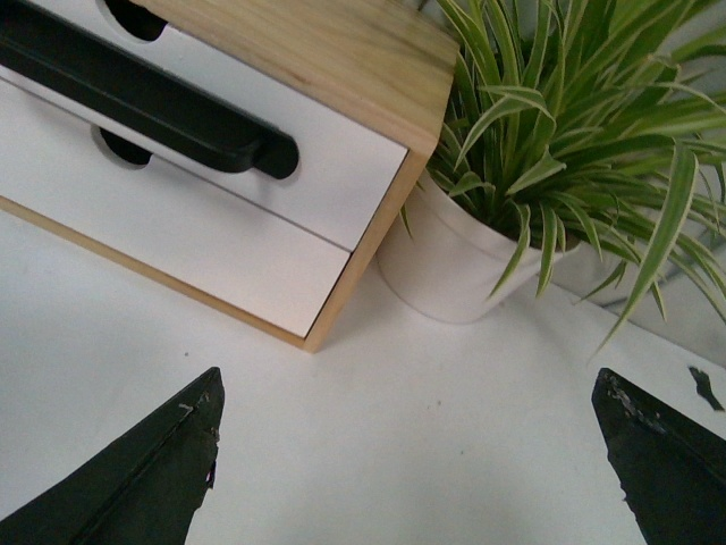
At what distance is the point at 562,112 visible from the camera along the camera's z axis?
31.1 cm

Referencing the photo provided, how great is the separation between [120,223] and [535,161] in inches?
12.37

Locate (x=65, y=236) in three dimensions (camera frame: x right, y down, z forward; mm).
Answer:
(-235, -33, 353)

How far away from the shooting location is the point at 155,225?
0.322 meters

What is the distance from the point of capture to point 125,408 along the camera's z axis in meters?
0.291

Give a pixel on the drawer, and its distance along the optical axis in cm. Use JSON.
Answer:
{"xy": [342, 183], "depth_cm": 26.5}

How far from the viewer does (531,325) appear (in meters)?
0.537

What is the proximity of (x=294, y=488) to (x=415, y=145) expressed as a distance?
0.231m

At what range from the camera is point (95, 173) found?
0.302 m

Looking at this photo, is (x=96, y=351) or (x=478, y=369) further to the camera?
(x=478, y=369)

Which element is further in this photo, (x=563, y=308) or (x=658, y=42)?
(x=563, y=308)

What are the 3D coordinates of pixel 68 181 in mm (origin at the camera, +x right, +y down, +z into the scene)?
(-206, -68, 313)

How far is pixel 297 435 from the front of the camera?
32.6cm

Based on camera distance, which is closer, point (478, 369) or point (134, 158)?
point (134, 158)

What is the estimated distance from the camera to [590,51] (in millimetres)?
302

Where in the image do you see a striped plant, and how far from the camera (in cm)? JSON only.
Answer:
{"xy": [522, 142], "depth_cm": 36.6}

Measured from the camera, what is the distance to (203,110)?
242 mm

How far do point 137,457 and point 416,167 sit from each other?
21.0cm

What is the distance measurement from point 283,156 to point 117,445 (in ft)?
0.686
